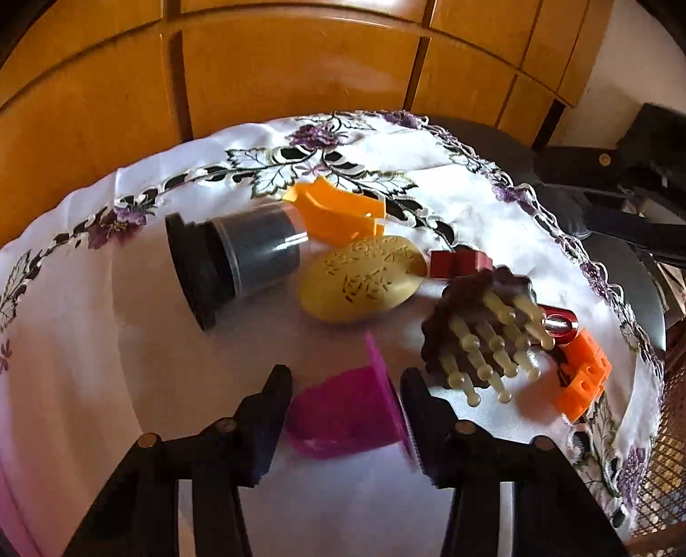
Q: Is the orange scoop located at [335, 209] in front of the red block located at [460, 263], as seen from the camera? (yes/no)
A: no
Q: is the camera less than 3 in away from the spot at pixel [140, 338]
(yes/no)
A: no
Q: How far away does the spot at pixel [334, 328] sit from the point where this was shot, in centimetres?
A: It's about 13.8 cm away.
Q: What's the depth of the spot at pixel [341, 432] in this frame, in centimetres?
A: 8.6 cm or so.
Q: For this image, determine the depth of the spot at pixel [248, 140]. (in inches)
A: 9.8 in.
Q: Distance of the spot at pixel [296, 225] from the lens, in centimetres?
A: Somewhere near 13.2 cm.
